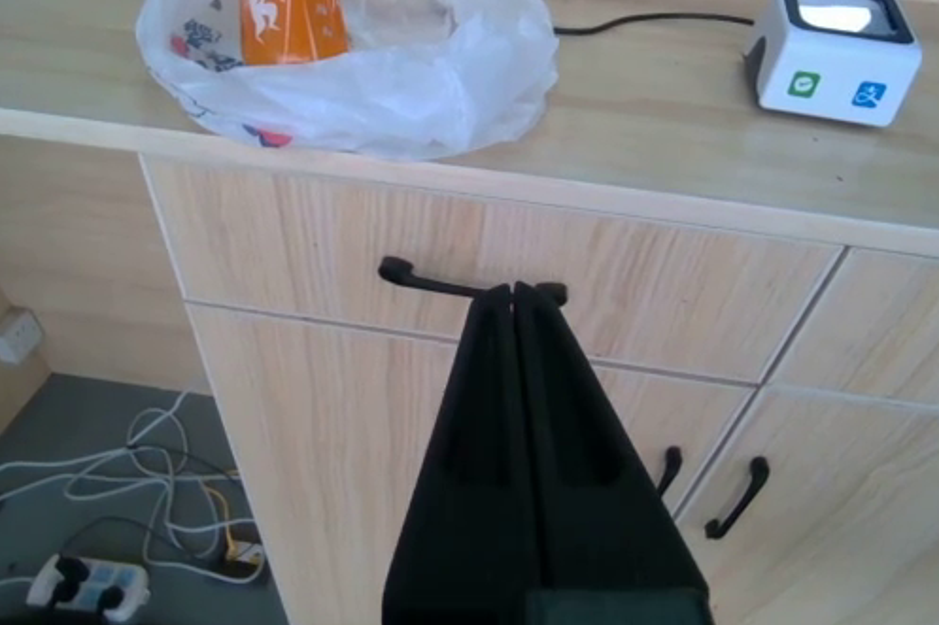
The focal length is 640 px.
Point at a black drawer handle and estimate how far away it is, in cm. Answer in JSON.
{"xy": [718, 527], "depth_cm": 60.8}
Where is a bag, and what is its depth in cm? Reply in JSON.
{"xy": [433, 91], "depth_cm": 31.2}
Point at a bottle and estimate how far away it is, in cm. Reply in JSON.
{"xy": [293, 27], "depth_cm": 38.3}
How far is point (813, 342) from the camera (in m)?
0.446
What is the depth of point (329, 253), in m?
0.443
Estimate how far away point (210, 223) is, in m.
0.437
